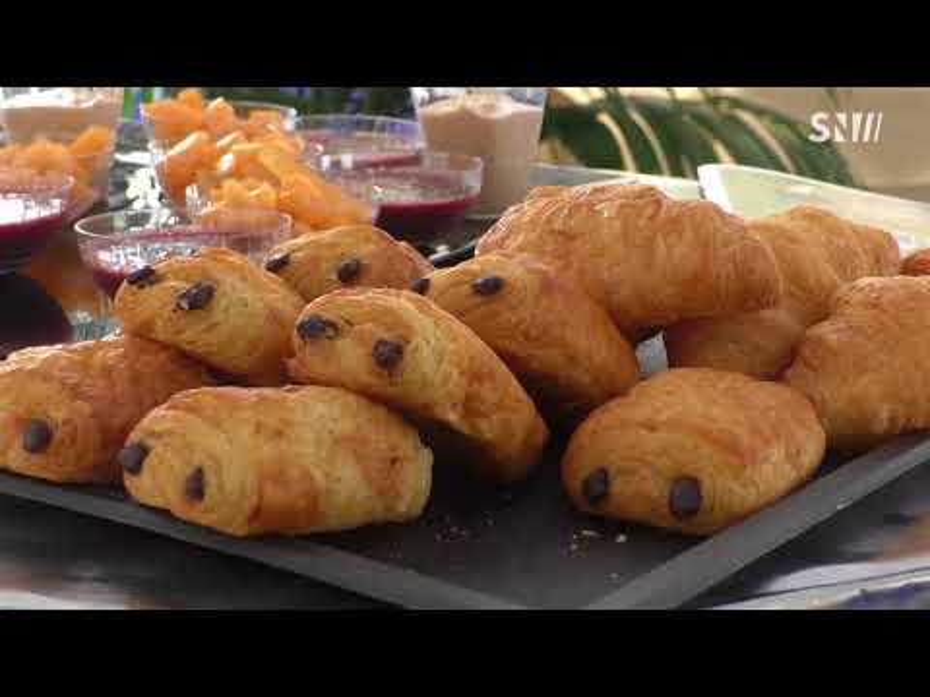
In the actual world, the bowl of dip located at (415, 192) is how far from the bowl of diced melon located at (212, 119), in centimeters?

About 10.8 cm

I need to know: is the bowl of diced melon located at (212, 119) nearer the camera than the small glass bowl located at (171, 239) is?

No

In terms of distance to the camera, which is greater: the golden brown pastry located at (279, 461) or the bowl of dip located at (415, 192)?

The bowl of dip

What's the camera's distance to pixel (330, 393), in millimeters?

About 618 mm

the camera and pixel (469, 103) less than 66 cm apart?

No

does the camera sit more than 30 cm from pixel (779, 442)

Yes

